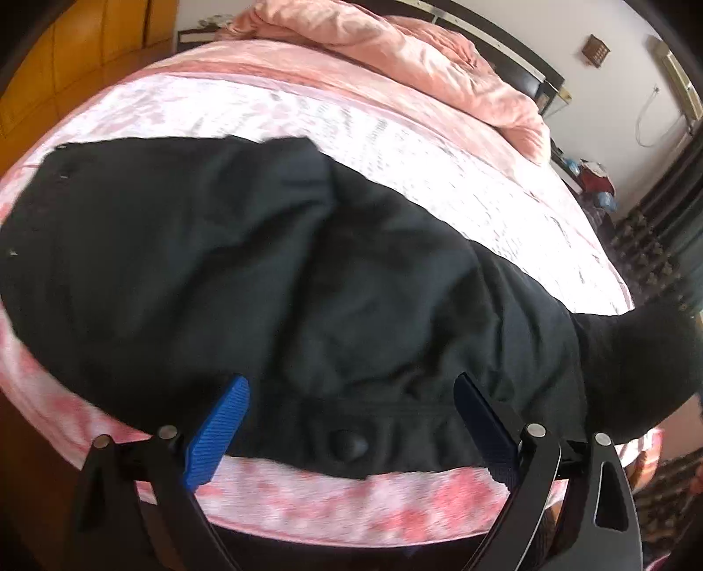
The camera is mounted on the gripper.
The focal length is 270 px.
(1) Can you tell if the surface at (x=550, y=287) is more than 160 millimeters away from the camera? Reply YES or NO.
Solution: YES
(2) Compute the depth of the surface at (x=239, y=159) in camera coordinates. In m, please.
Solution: ~0.183 meters
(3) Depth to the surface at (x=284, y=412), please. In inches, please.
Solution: ~5.3 inches
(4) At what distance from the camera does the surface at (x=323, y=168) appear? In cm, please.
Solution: ~21.4 centimeters
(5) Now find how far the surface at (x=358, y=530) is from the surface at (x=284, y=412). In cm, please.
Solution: ~9.4 centimeters
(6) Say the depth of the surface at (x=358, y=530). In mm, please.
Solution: ~125 millimeters
